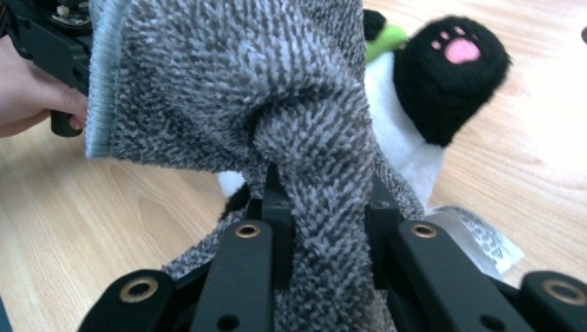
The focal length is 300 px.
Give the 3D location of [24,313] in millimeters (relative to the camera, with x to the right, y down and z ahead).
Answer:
(-206, 113, 230)

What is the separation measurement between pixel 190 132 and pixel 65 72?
14.6 centimetres

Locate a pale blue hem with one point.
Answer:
[101, 76]

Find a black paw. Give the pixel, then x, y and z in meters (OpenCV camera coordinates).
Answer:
[450, 68], at (0.072, -0.044, 0.135)

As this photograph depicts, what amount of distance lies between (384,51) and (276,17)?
0.12 m

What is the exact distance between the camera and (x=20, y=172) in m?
0.31

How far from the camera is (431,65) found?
13.8 centimetres

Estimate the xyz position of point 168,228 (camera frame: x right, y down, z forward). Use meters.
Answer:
(-0.102, 0.051, 0.247)

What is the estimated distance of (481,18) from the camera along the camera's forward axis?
1.022 ft

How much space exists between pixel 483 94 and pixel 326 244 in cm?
11.2

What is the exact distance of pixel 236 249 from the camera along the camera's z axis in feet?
0.21

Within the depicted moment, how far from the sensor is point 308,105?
77mm

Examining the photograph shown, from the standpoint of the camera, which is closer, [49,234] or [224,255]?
[224,255]

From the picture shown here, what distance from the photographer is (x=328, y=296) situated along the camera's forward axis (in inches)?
2.93

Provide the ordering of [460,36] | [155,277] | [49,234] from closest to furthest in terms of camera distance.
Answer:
[155,277] → [460,36] → [49,234]

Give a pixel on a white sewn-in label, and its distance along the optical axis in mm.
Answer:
[478, 240], 199 mm

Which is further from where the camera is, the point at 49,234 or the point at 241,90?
the point at 49,234

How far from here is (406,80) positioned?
15.2 cm

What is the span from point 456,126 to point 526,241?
10.5 centimetres

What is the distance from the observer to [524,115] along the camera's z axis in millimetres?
243
